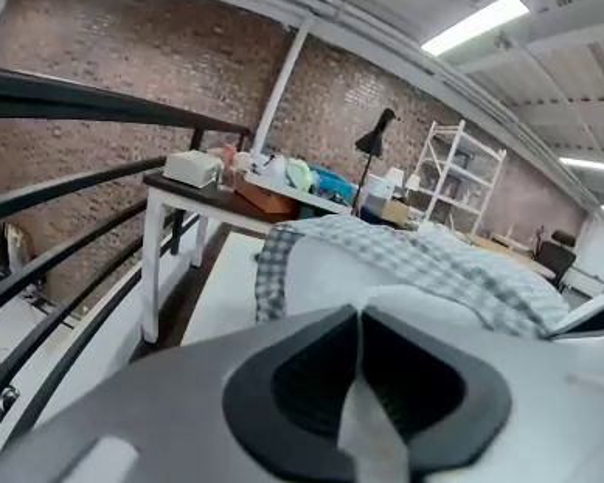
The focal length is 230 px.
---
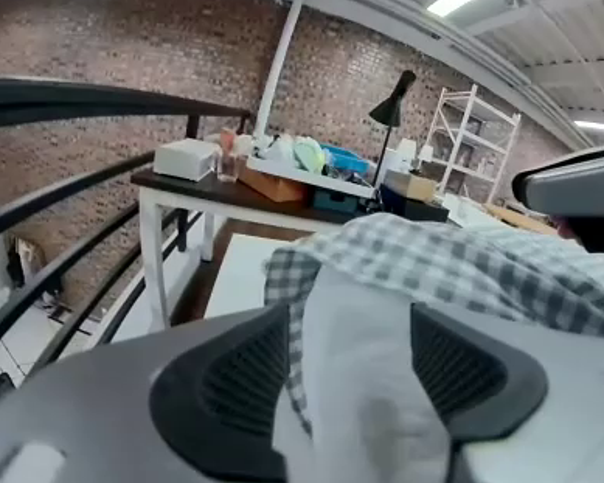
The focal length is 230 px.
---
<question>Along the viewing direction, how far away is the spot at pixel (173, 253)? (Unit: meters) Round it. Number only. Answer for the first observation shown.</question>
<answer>1.5</answer>
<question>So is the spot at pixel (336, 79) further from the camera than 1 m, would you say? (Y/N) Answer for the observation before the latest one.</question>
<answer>Y</answer>
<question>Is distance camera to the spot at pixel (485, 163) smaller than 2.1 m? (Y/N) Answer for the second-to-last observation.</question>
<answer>N</answer>
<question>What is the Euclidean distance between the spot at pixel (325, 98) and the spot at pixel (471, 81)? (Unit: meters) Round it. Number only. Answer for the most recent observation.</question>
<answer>2.2</answer>
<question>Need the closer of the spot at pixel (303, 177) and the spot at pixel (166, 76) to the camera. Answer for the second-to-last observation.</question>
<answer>spot at pixel (303, 177)</answer>
